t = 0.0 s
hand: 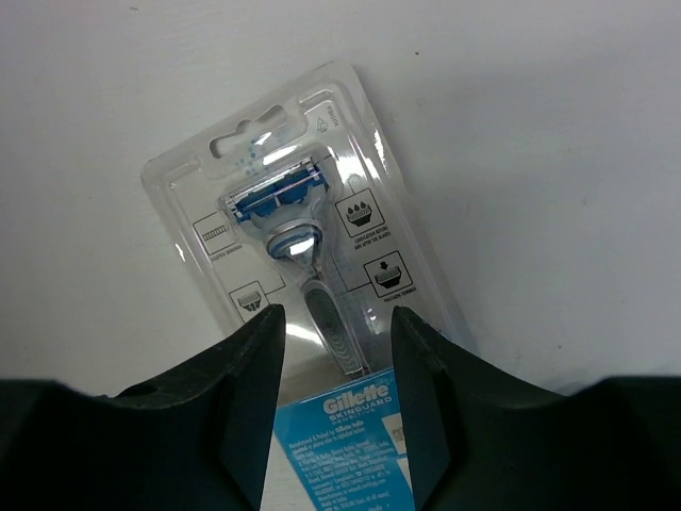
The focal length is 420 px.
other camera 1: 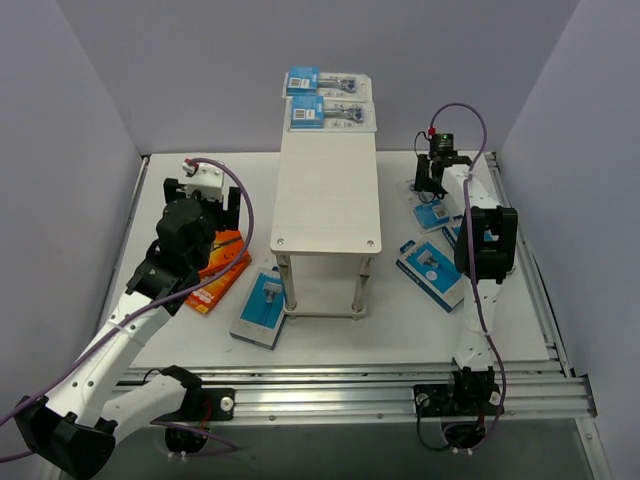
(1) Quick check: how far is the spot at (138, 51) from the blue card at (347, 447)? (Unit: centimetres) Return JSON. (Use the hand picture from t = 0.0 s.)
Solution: {"answer_cm": 18.7}
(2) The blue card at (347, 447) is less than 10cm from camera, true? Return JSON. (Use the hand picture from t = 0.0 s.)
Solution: {"answer": false}
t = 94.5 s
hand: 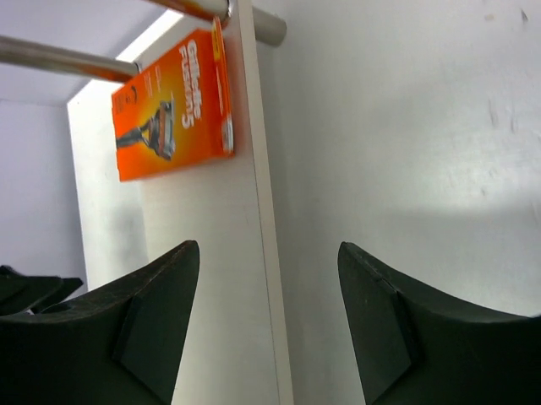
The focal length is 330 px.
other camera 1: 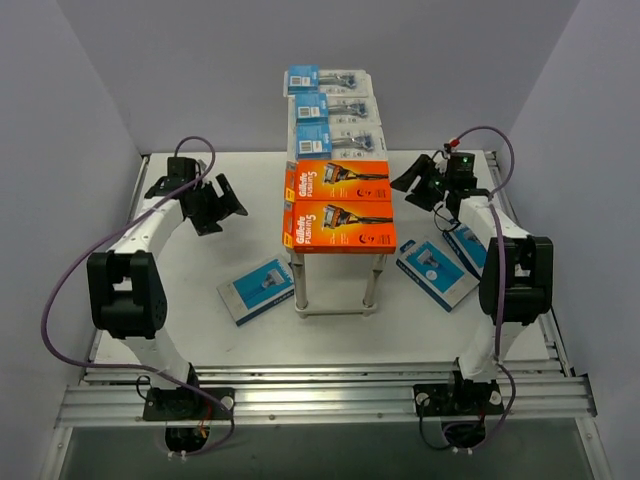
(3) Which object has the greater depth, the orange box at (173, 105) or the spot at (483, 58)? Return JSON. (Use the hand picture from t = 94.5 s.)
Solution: {"answer": "orange box at (173, 105)"}
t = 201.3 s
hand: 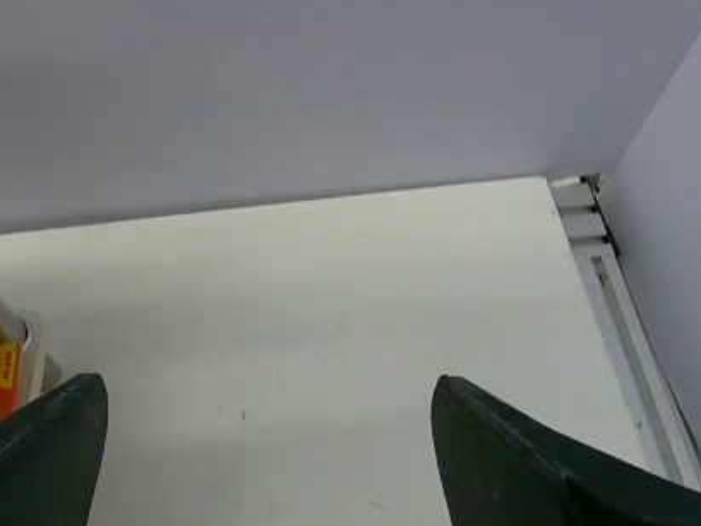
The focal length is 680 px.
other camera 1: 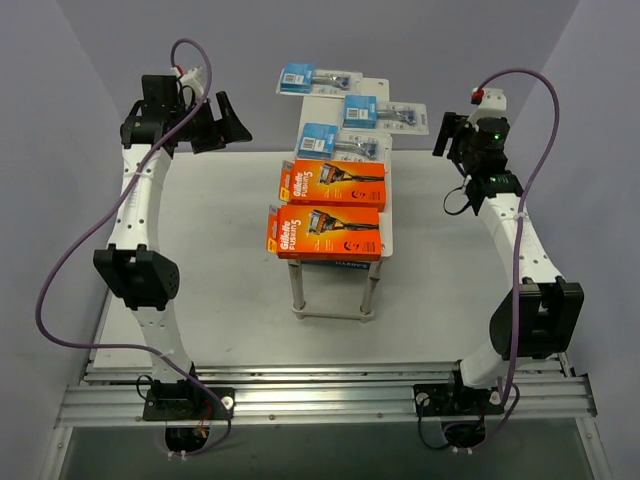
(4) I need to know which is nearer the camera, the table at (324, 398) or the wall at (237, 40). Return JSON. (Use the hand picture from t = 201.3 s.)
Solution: {"answer": "wall"}
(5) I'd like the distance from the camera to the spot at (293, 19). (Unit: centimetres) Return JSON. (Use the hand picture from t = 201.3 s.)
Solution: {"answer_cm": 39.8}
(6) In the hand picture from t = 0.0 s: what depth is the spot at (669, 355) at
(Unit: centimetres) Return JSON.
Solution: {"answer_cm": 19.9}
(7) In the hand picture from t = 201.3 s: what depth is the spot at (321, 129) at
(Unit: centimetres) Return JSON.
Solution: {"answer_cm": 48.2}
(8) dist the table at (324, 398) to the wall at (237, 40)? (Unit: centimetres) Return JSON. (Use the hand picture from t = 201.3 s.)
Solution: {"answer_cm": 24.0}
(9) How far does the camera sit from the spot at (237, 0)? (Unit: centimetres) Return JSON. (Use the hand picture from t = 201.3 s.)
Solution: {"answer_cm": 38.0}
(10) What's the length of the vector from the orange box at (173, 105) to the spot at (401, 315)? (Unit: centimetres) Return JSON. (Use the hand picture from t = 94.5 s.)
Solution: {"answer_cm": 25.3}
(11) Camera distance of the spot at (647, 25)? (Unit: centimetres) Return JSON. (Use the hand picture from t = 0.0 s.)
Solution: {"answer_cm": 17.3}
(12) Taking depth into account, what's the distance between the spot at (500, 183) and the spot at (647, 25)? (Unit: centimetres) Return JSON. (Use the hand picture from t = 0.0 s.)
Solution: {"answer_cm": 8.7}
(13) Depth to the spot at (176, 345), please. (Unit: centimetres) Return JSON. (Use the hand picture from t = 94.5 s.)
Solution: {"answer_cm": 11.5}
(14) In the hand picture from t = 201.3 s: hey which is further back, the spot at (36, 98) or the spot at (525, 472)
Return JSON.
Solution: {"answer": "spot at (36, 98)"}
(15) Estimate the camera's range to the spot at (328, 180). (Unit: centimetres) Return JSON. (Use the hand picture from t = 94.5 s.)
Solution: {"answer_cm": 28.1}
